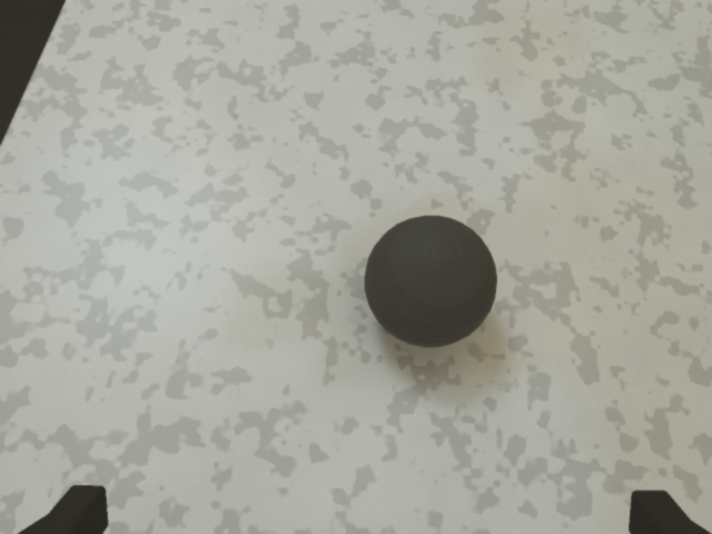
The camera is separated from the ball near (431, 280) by 7.3 inches.
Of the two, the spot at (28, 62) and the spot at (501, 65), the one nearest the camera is the spot at (501, 65).
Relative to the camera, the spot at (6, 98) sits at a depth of 50.9 inches.
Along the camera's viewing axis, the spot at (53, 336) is 8.2 inches out.
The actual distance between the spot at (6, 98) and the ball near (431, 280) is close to 52.9 inches.
